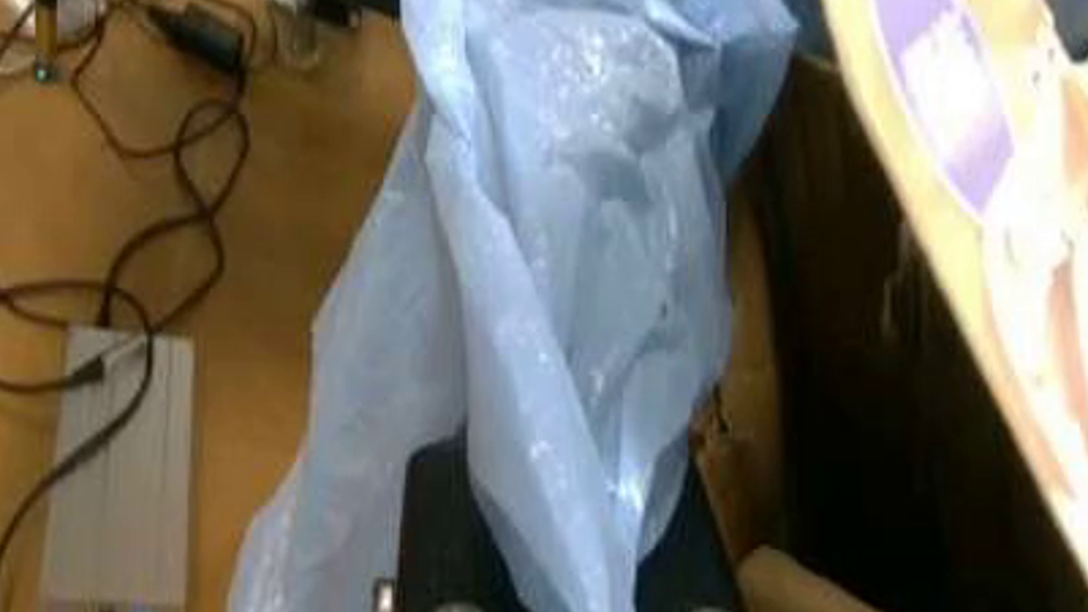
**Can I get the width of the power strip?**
12.9cm

